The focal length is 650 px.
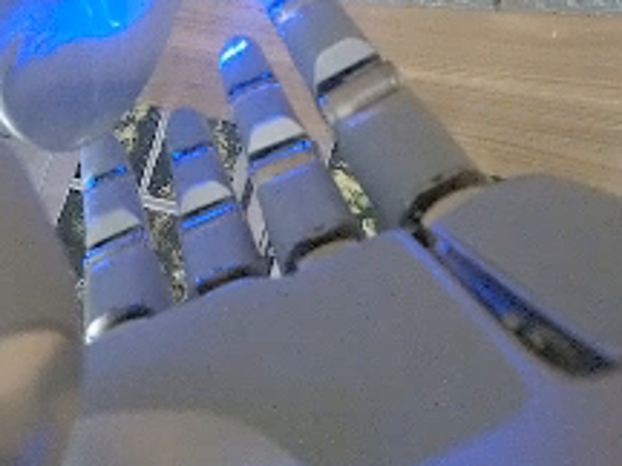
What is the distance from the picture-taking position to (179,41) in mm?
515

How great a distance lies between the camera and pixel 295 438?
0.061m

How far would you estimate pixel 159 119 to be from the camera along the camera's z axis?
0.739 m

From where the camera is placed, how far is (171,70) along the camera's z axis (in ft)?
1.954

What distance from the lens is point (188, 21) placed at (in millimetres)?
467
